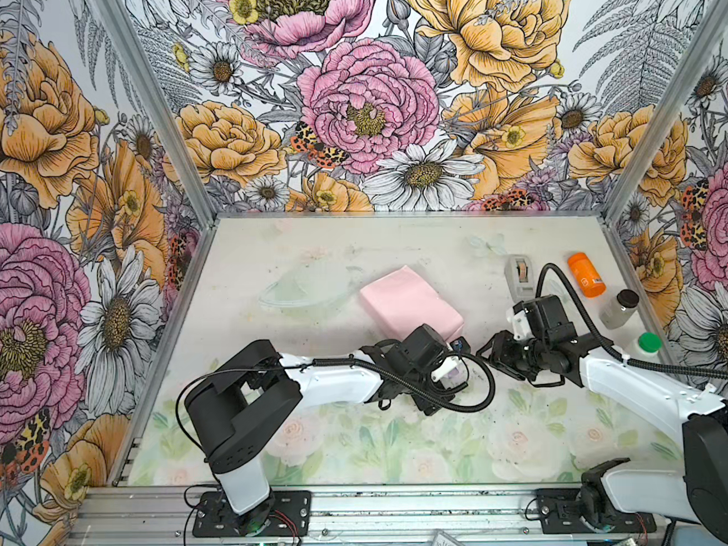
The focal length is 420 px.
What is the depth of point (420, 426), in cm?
85.4
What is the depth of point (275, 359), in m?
0.511
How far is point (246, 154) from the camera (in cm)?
113.4
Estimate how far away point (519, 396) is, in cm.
89.5
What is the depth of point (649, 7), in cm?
86.4
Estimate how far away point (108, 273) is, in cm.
84.5
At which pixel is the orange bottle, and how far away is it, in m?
(591, 284), 1.032 m
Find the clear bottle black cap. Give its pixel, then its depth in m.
(627, 298), 0.923 m
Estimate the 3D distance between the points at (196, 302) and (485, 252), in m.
0.764
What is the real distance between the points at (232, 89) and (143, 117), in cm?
21.1
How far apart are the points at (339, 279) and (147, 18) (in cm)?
70.3
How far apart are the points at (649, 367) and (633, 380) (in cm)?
2.6
